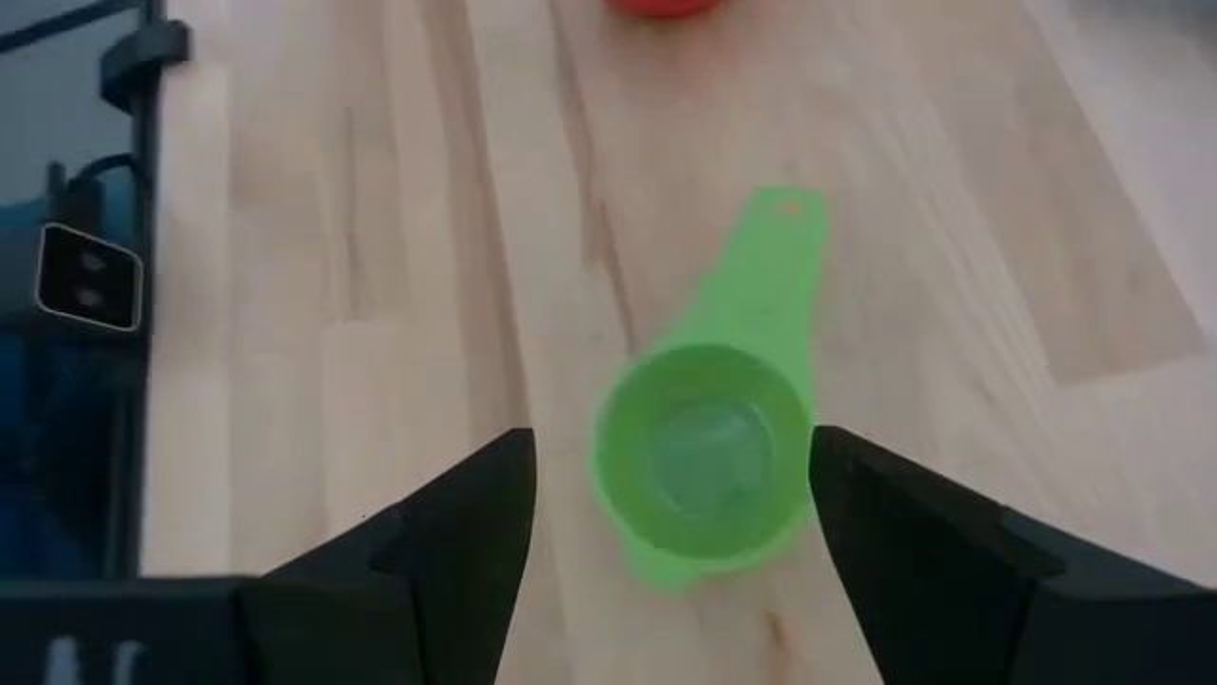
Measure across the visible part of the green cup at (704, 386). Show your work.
Physical size ≈ 6.6 cm
Opposite edges: (619, 382), (810, 392)
Size in pixels = √((810 − 619)² + (392 − 382)²) = 191 px
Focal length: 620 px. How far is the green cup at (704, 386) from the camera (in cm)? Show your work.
Distance = focal length × physical size / size in pixels = 620 × 6.6 / 191 = 21.4 cm
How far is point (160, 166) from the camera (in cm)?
32.6
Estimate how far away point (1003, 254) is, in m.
0.221
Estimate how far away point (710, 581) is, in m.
0.213
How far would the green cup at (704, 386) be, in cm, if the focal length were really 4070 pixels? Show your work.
Distance = focal length × physical size / size in pixels = 4070 × 6.6 / 191 = 140.6 cm
